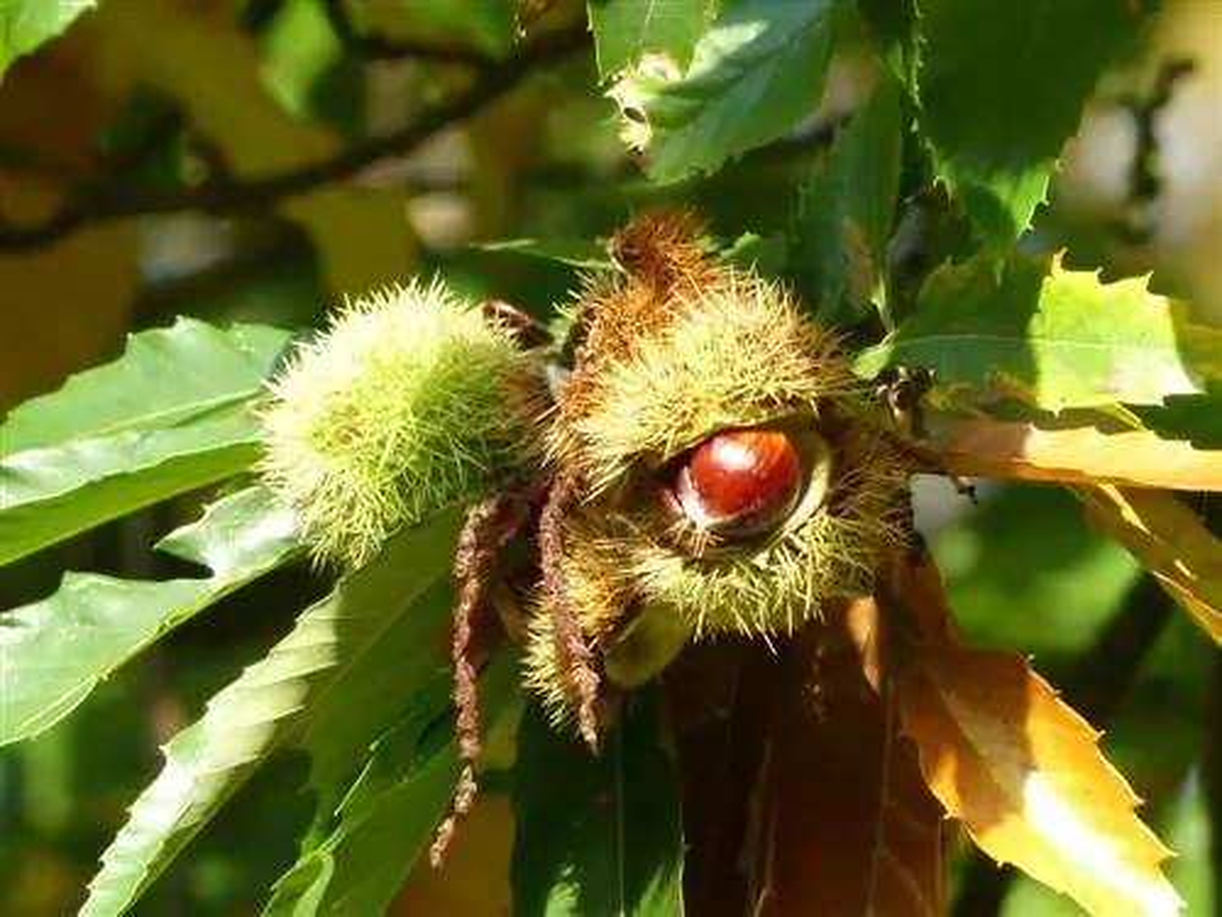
Jaw opening for the glossy brown chestnut at pixel column 739, row 480? No need to be exact. The real width of the glossy brown chestnut at pixel column 739, row 480 is roughly 1 in.
Next, the distance between the shaded leaf at pixel column 851, row 213 and the glossy brown chestnut at pixel column 739, row 480. No need to be exact. The distance separating the shaded leaf at pixel column 851, row 213 and the glossy brown chestnut at pixel column 739, row 480 is roughly 3 in.
From this vantage point, how far off is the shaded leaf at pixel column 851, row 213? No need to be exact. The camera's distance to the shaded leaf at pixel column 851, row 213 comes out to 30 in.
